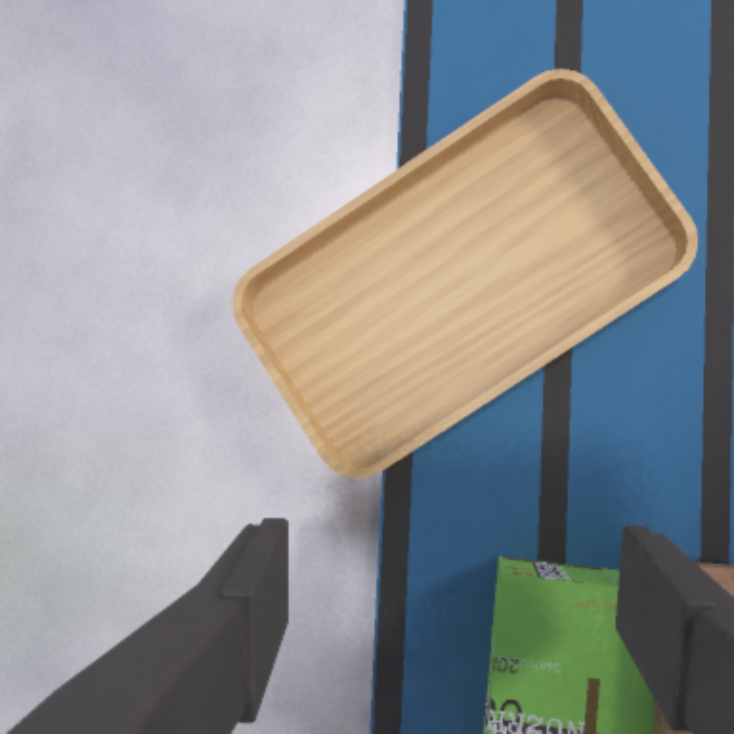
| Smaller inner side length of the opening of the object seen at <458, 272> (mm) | 53 mm |
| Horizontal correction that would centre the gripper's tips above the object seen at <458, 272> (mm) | 64 mm |
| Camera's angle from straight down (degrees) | 9 deg |
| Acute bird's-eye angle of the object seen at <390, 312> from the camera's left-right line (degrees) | 33 deg |
